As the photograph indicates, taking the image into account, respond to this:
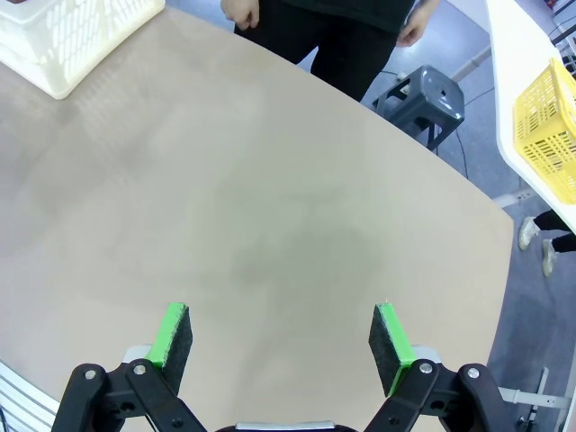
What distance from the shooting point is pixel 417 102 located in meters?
1.274

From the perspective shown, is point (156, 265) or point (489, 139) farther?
point (489, 139)

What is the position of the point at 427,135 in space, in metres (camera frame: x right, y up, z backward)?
(0.773, 0.490, -1.671)

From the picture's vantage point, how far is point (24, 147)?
0.338 meters

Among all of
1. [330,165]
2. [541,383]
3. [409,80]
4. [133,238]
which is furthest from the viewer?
[541,383]

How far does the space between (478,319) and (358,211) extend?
30.1 centimetres

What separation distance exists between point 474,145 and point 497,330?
3.919 feet

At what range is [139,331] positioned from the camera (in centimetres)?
34.2

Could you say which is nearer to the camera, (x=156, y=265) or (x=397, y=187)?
(x=156, y=265)

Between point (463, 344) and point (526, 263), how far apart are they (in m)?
1.851

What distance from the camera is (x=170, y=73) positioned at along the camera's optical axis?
0.428 meters

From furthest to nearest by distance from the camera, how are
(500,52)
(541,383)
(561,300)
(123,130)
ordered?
(561,300) → (541,383) → (500,52) → (123,130)

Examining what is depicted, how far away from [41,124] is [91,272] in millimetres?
229

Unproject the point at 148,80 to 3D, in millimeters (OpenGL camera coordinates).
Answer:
(-207, 208, -415)

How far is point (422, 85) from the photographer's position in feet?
4.112

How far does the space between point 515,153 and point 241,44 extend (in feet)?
2.137

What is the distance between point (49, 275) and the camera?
320mm

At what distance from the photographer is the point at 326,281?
1.395ft

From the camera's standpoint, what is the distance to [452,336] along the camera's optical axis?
18.45 inches

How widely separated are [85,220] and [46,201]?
2.63 inches

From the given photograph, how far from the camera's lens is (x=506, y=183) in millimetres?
1917

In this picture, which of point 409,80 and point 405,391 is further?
point 409,80

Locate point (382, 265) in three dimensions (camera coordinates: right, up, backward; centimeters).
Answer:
(13.4, -6.2, -45.7)
